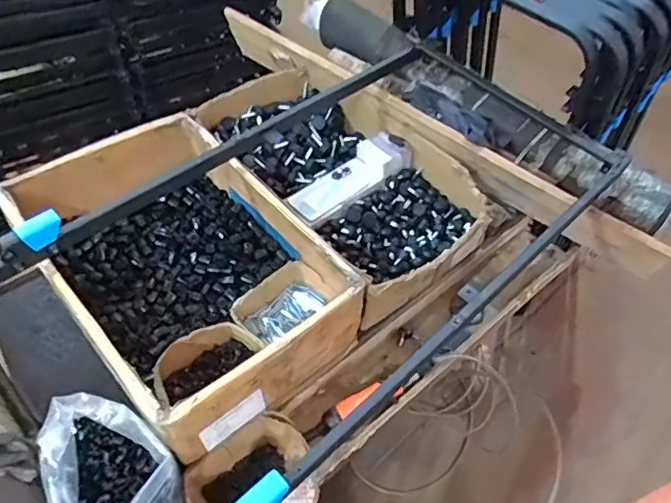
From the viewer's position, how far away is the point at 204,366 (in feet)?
2.877

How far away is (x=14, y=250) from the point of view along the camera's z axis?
0.761 metres

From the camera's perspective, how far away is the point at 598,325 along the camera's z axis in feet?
5.435

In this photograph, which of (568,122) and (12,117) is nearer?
(568,122)

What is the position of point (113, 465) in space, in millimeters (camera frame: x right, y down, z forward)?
(-284, 277, 720)

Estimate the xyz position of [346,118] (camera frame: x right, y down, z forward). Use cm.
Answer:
(2.7, -29.6, 120.9)

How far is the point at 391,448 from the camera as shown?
4.916 ft

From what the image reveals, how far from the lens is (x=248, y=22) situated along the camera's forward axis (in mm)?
1247

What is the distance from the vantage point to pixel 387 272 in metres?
0.947

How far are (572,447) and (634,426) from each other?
20.0 centimetres

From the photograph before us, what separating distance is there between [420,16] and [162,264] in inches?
31.46

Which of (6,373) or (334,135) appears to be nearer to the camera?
(6,373)

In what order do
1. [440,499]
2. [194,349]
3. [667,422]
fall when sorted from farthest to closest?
1. [667,422]
2. [440,499]
3. [194,349]

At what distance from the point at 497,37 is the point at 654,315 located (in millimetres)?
988

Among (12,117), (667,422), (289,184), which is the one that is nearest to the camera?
(289,184)

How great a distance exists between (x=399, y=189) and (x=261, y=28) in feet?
1.651

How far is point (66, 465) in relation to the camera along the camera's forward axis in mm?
683

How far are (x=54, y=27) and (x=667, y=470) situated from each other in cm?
216.1

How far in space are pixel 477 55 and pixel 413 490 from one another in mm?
1246

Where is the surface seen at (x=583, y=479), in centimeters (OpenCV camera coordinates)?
(77.9, 71.6, 162.6)

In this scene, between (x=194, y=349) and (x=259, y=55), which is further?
(x=259, y=55)

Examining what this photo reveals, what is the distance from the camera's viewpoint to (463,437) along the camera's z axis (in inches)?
58.69

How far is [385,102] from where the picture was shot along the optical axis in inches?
43.45
